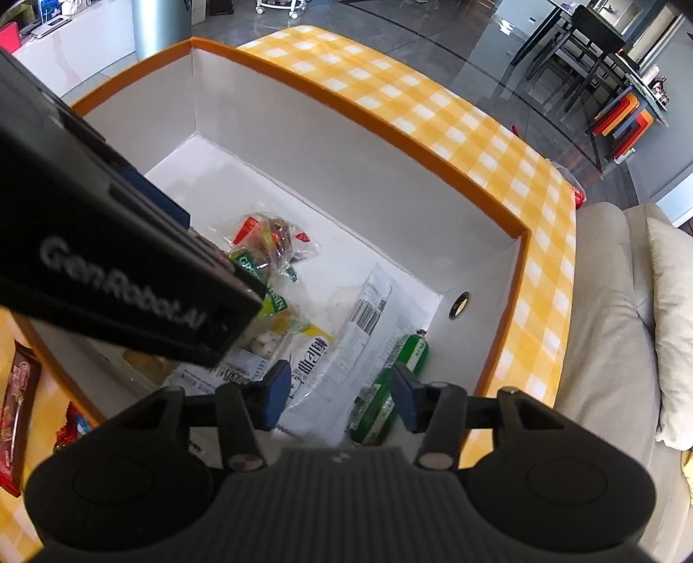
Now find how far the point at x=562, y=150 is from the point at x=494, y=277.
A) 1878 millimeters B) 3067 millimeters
A
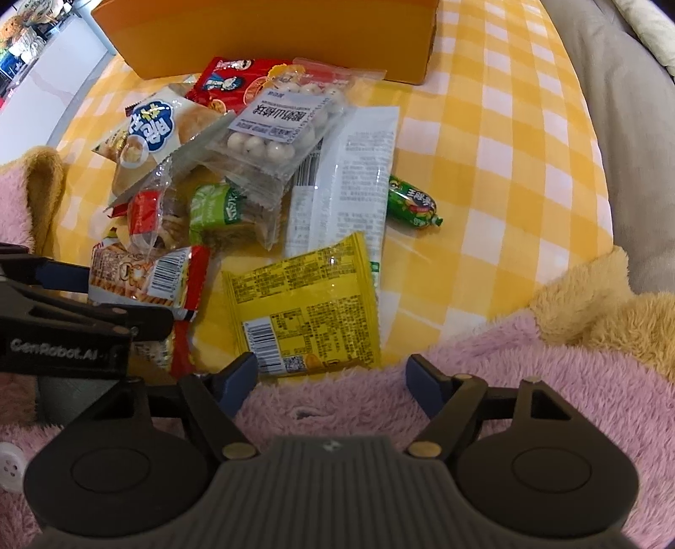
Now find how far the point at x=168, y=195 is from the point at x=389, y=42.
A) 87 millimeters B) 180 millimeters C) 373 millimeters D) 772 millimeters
B
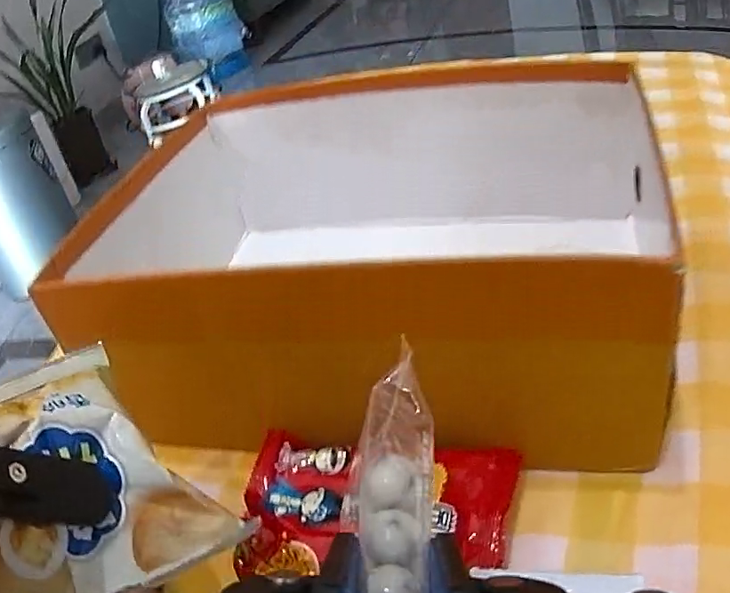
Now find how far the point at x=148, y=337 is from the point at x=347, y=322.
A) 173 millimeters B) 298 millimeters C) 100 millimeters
C
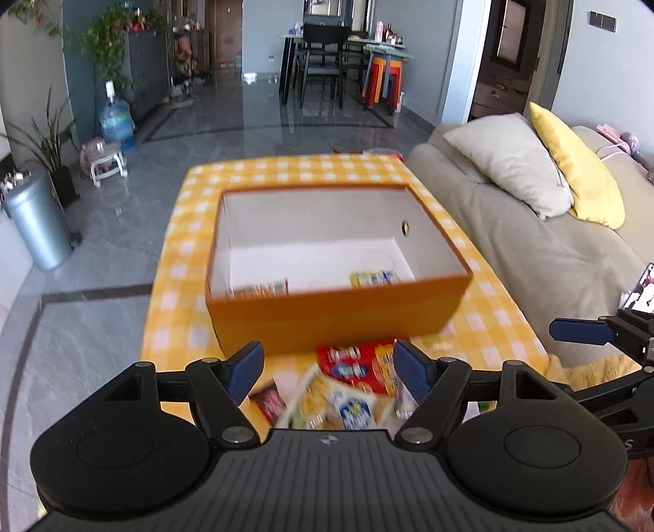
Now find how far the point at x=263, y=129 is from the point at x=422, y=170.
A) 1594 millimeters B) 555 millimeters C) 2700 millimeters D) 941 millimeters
A
